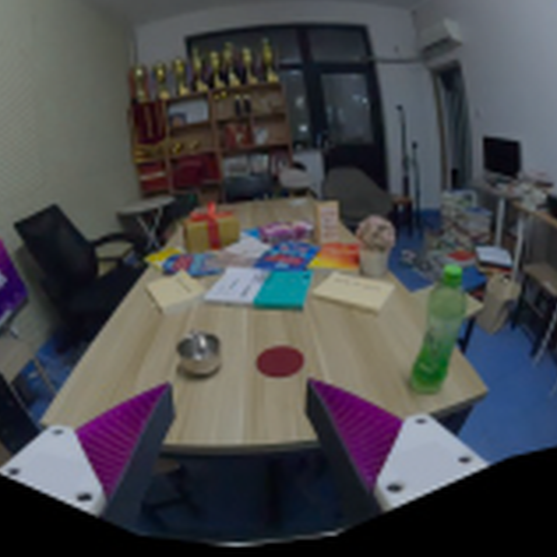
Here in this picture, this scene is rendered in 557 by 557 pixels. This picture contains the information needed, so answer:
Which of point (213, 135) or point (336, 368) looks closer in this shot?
point (336, 368)

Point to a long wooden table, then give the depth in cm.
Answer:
(266, 396), 48.4 cm

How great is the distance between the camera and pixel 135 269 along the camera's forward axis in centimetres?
188.5

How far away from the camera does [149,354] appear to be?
23.61 inches

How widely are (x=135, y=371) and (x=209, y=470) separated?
0.750 m

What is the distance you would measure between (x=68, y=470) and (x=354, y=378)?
0.498 m

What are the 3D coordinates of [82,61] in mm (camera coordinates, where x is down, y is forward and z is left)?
(-1925, 1767, 1652)

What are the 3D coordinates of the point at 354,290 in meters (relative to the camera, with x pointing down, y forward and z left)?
(0.033, 0.787, -0.198)

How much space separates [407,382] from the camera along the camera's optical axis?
18.84 inches

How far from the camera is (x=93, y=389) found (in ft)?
1.599

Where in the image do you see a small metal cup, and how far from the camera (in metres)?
(199, 350), 0.548 metres

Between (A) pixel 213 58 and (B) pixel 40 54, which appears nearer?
(B) pixel 40 54

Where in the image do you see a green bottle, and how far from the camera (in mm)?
(435, 347), 410 mm

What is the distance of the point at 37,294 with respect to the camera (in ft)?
5.092

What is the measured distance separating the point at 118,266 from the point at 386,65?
3.696 m

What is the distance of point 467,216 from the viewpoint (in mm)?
2061

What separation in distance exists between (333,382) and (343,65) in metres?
3.694

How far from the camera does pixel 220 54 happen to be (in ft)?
9.186

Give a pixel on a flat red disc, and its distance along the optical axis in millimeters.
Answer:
(280, 361), 569 millimeters

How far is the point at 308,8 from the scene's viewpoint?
2.587 metres

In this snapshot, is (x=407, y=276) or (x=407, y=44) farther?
(x=407, y=44)
